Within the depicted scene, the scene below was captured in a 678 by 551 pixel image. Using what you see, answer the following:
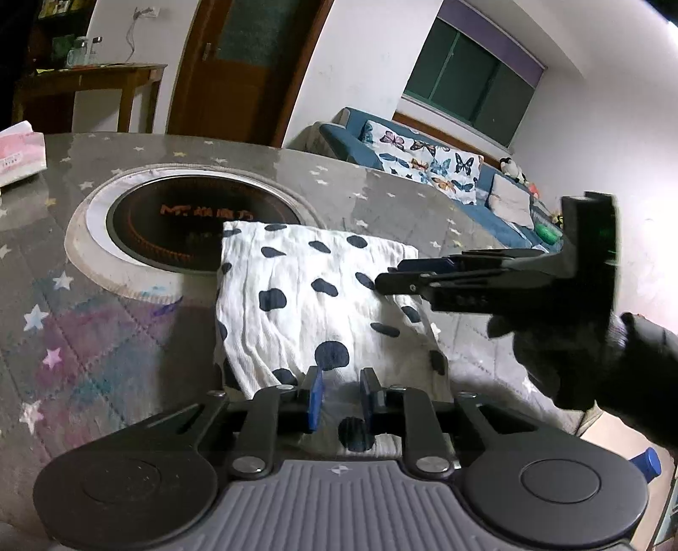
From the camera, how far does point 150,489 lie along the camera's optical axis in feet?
0.15

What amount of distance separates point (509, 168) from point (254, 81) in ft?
8.45

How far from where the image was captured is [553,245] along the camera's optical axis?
2556 mm

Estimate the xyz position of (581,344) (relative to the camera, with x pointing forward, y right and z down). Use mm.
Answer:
(178, 173, 33)

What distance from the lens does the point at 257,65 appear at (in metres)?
1.82

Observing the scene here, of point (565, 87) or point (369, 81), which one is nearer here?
point (369, 81)

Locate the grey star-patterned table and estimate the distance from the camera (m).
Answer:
(85,348), 0.153 m

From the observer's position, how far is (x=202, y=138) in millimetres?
534

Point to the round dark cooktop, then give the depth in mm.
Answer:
(191, 224), 303 mm

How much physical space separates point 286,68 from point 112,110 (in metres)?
1.33

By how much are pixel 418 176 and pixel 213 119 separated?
1.62 metres

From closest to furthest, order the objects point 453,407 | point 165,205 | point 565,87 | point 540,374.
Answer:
point 453,407 < point 540,374 < point 165,205 < point 565,87

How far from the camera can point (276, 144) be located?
6.915 ft

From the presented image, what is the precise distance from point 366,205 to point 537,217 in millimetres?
3141

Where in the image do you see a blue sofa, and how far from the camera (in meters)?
(351, 146), 1.546 meters

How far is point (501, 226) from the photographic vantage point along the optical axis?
7.620 ft

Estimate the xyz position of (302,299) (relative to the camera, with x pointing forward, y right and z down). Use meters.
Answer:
(0.206, -0.026, 0.000)

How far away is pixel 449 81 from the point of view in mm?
2650

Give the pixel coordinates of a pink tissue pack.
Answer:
(19,154)

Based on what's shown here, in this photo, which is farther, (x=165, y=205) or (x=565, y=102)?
(x=565, y=102)

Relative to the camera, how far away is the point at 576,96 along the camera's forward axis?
7.406ft
